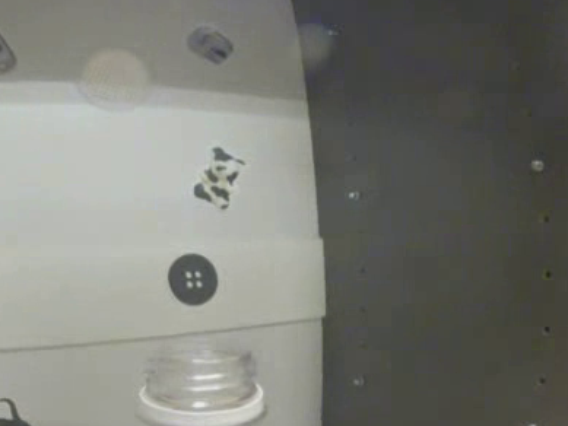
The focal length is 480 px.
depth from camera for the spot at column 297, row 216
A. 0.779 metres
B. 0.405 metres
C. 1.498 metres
B. 0.405 metres
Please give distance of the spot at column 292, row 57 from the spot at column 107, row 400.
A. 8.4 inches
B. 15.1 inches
B. 15.1 inches
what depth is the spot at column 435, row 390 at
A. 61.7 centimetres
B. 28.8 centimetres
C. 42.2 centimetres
B. 28.8 centimetres
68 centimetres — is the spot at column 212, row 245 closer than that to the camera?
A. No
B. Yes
B. Yes
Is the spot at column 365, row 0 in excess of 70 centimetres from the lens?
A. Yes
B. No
B. No
